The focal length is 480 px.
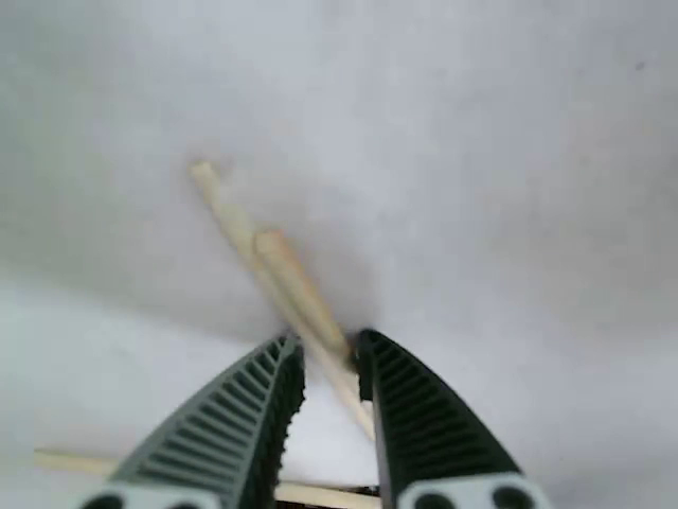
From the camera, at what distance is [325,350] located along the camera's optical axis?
0.432 feet

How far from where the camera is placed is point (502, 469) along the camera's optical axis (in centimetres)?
8.3

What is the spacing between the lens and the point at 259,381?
10.9 centimetres

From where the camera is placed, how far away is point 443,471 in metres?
0.084

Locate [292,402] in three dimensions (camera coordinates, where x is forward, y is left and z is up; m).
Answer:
(0.115, 0.009, -0.037)

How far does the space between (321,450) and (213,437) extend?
9.9cm

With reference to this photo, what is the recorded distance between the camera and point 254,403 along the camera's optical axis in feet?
0.330

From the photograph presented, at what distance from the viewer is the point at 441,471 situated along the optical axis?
8.4 cm

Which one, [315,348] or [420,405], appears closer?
[420,405]

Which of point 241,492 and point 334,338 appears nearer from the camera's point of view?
point 241,492

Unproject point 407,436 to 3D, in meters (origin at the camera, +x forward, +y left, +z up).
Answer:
(0.091, -0.015, -0.035)

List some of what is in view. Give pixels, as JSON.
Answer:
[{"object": "crosswise chopstick", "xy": [64, 462]}, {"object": "loose chopsticks", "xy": [284, 290]}]

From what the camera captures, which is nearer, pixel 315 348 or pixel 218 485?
pixel 218 485

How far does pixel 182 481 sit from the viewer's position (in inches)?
3.31

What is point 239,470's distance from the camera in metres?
0.086

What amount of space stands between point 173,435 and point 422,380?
0.051 m

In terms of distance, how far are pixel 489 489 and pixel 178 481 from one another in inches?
2.04
